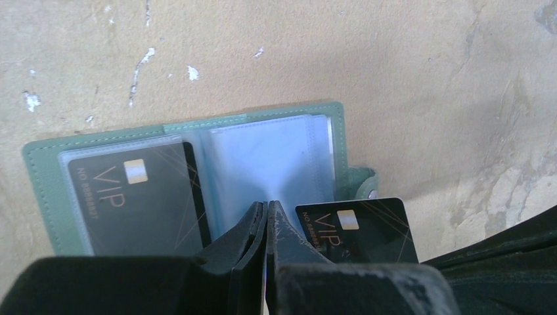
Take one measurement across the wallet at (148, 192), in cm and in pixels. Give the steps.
Actual size ≈ 16.2 cm
Edge pixels: (39, 207), (348, 166)
Size in the image = √((348 - 39)² + (207 - 166)²) = 312 px
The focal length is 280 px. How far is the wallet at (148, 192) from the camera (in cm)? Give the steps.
Distance from the camera = focal length · actual size / size in the image = 280 · 16.2 / 312 = 14.5 cm
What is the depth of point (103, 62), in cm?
13.1
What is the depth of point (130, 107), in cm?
13.7
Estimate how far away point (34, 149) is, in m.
0.126
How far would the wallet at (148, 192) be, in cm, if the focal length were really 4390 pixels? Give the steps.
Distance from the camera = focal length · actual size / size in the image = 4390 · 16.2 / 312 = 227.9 cm
